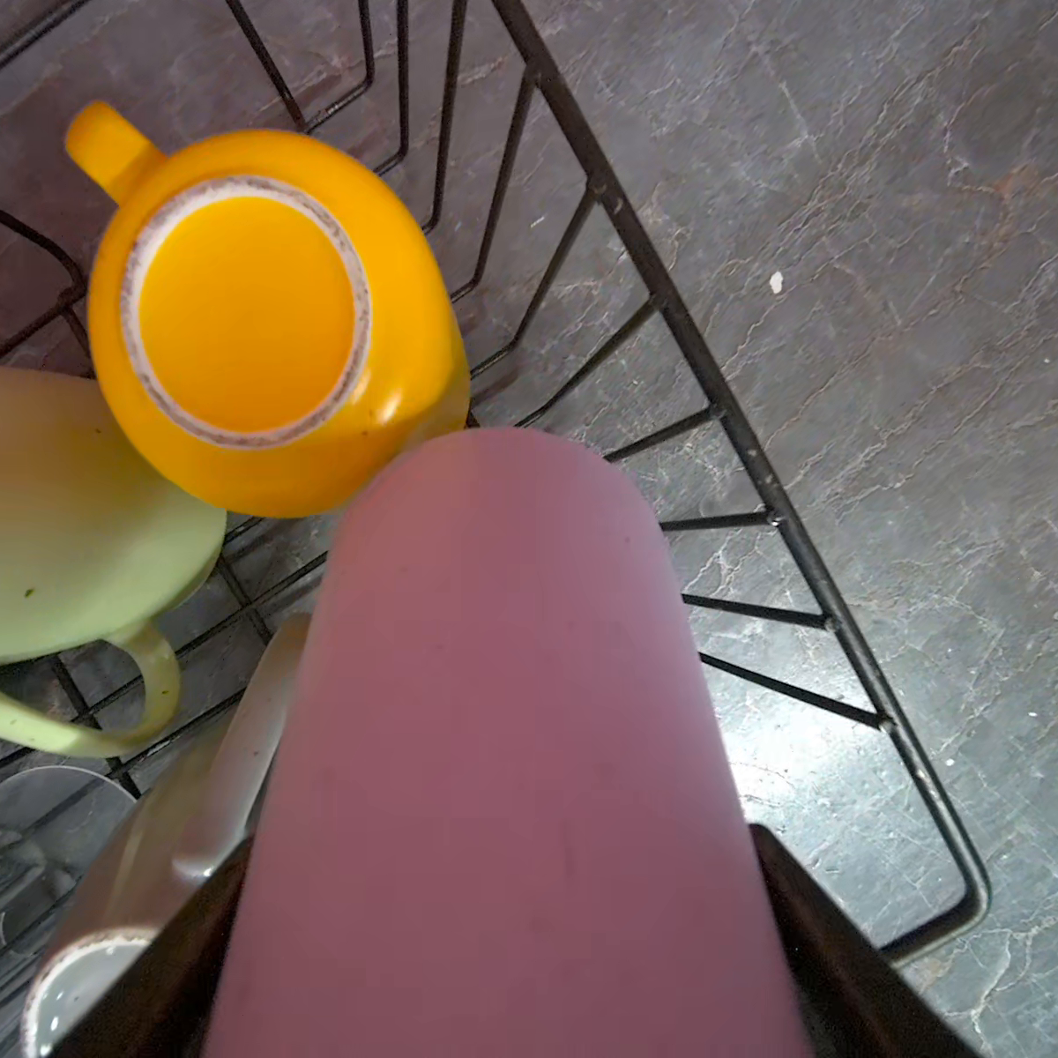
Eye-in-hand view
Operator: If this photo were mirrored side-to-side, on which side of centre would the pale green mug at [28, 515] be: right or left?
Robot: right
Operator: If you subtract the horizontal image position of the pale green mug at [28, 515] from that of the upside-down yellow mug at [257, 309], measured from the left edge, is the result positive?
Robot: yes
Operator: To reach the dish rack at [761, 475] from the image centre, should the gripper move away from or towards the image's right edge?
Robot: towards
